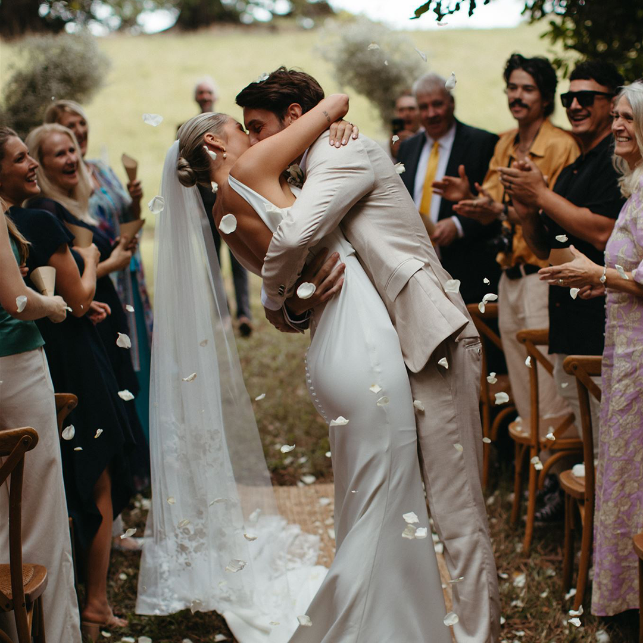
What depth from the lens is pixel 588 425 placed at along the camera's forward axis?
3.26m

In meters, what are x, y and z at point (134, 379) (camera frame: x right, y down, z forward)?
(-1.00, 0.31, 4.14)

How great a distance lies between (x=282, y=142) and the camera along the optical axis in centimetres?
258

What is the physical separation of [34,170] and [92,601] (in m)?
1.94

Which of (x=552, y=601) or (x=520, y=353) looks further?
(x=520, y=353)

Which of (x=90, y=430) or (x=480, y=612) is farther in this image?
(x=90, y=430)

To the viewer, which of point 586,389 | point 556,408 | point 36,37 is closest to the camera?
point 586,389

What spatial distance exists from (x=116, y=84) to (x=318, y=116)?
61.9ft

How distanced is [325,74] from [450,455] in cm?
1839

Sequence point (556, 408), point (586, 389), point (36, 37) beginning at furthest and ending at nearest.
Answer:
point (36, 37) → point (556, 408) → point (586, 389)

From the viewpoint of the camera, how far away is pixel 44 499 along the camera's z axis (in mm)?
2904

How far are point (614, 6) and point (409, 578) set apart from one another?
12.3 feet

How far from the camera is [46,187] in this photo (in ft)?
13.1

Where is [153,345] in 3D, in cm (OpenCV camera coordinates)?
(-72, 10, 333)

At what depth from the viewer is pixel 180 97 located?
749 inches

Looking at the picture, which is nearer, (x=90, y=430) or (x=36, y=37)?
(x=90, y=430)

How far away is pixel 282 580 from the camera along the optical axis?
142 inches

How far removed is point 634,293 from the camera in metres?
2.92

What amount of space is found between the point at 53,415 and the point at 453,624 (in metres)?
1.66

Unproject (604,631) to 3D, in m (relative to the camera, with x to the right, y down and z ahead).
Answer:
(1.15, 1.27, 3.18)

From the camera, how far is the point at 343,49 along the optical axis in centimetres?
782

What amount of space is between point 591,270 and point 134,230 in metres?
2.30

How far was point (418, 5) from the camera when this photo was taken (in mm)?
2846
